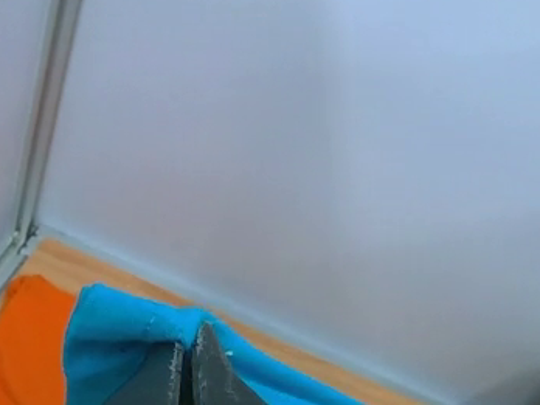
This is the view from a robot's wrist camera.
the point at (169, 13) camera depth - 71 centimeters
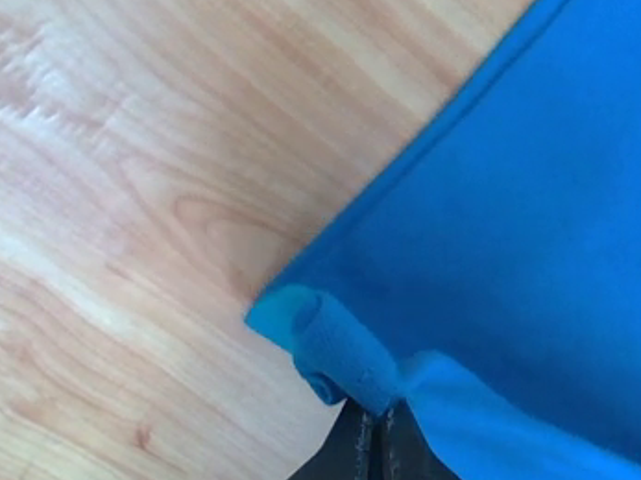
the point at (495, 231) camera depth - 26 centimeters
